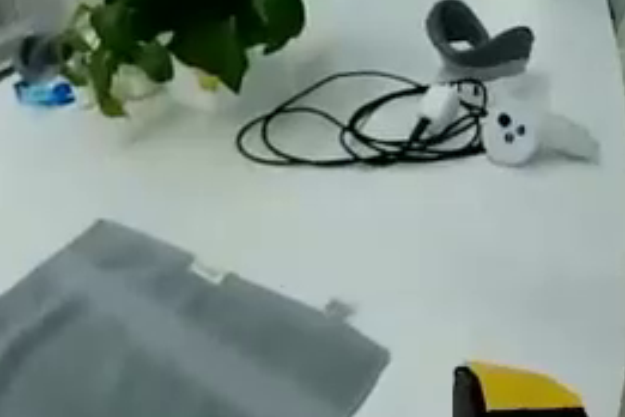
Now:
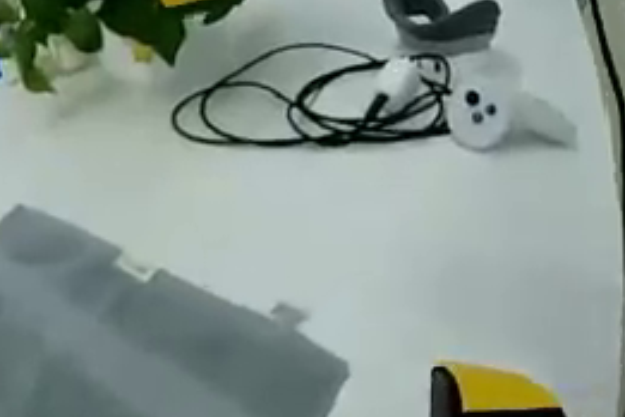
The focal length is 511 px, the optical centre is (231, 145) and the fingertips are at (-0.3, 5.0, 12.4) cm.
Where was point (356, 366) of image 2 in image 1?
[396, 353]
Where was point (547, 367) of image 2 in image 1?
[570, 369]
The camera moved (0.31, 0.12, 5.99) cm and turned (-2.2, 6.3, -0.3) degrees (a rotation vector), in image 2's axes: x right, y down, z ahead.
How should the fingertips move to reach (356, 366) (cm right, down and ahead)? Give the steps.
In image 1: (396, 353)
Lens distortion: too large to triangulate
Depth by eye ≈ 28.4 cm
Right of the camera ≈ 7.6 cm
Down from the camera ≈ 13.4 cm
Offset = (right, down, depth) − fingertips = (7.6, 13.4, 28.4) − (-0.3, 5.0, 12.4) = (7.9, 8.4, 16.0) cm
Between the fingers? no
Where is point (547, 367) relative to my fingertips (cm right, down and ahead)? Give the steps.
In image 1: (570, 369)
Lens distortion: too large to triangulate
Depth by eye ≈ 25.0 cm
Right of the camera ≈ 19.6 cm
Down from the camera ≈ 13.8 cm
Offset = (right, down, depth) − fingertips = (19.6, 13.8, 25.0) − (-0.3, 5.0, 12.4) = (19.9, 8.8, 12.6) cm
Between the fingers? no
